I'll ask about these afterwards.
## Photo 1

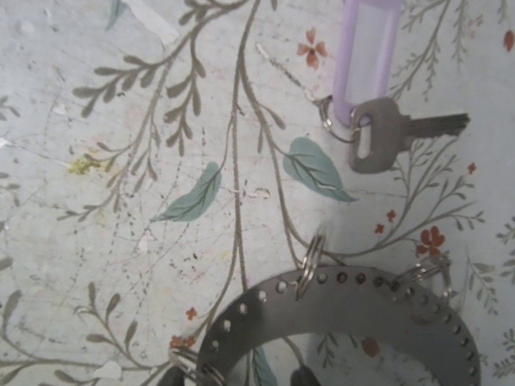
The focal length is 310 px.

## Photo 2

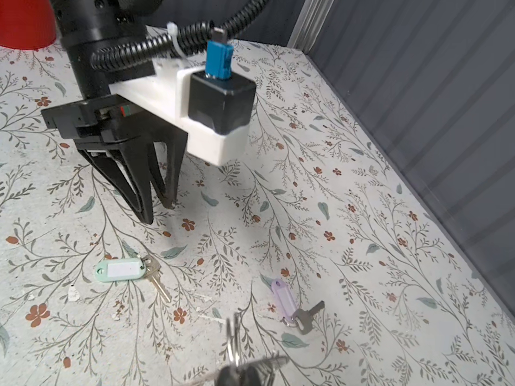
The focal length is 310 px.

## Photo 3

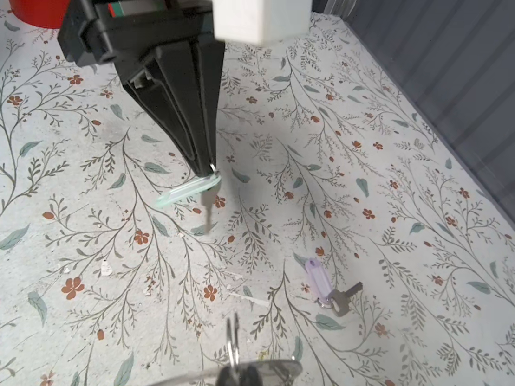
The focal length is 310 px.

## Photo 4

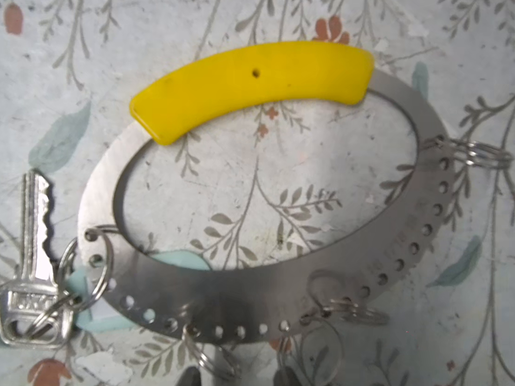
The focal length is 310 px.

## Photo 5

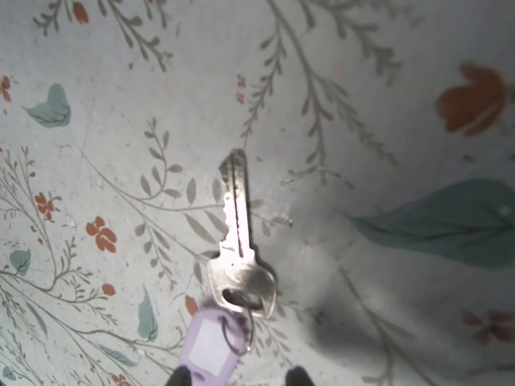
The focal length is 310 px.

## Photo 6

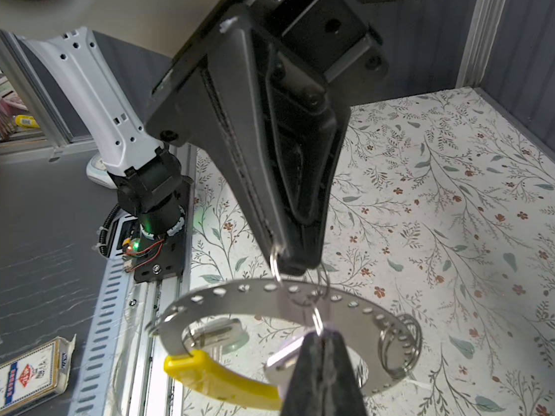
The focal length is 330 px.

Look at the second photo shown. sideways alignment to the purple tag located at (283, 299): right: 52 millimeters
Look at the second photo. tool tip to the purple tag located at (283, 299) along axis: 210 millimeters
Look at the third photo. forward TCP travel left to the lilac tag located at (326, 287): 200 millimeters
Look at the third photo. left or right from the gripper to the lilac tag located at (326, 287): right
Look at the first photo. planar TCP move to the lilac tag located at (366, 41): right: 44 millimeters, up: 87 millimeters
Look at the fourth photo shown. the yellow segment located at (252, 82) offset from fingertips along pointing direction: 47 millimeters
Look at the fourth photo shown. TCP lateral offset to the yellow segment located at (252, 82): right: 6 millimeters
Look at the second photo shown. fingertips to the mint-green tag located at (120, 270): 250 millimeters
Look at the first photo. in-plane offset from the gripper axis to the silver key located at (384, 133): right: 55 millimeters, up: 58 millimeters
